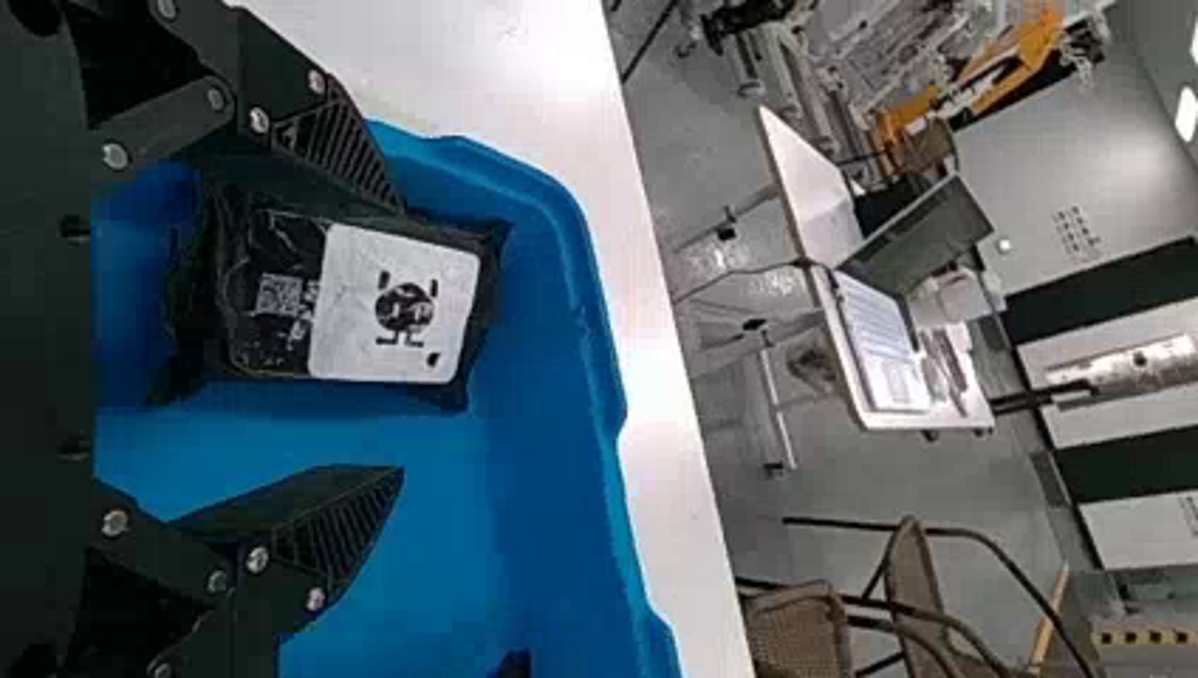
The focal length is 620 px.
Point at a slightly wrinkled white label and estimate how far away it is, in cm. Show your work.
Position in the image: (396, 281)
Edge pixels: (320, 299), (465, 321)
Apparent size = √((465 − 320)² + (321 − 299)²) = 147 px
Real size ≈ 5.9 cm
Distance from the camera = focal length × real size / apparent size = 620 × 5.9 / 147 = 24.9 cm
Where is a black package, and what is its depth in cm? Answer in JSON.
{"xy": [315, 298], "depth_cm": 21.2}
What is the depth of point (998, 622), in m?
3.885
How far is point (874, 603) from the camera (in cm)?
149.6
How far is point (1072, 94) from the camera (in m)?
6.402
